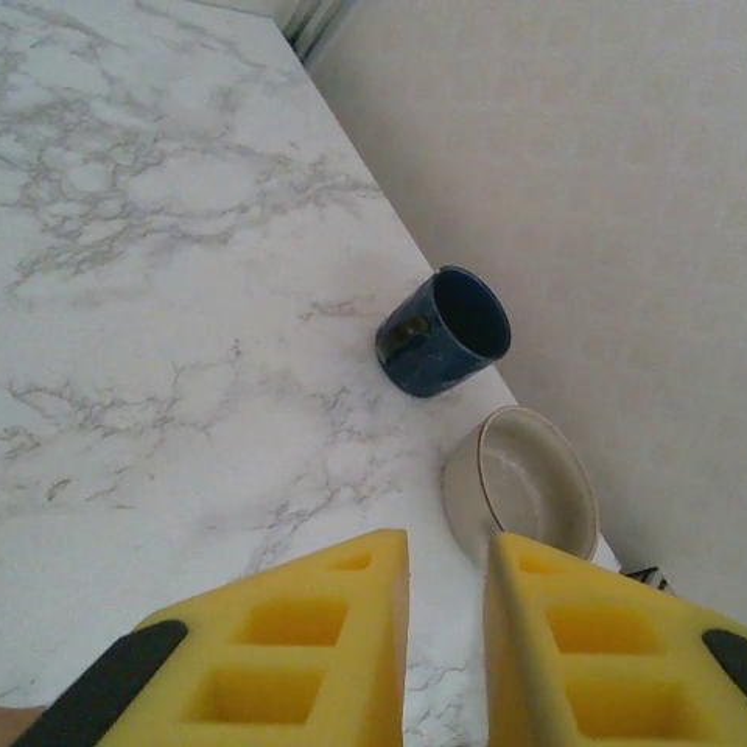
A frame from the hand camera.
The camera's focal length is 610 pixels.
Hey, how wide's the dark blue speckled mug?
It measures about 8.3 cm.
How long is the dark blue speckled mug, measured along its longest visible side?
Around 11.7 cm long.
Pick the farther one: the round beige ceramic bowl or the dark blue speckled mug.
The more distant is the round beige ceramic bowl.
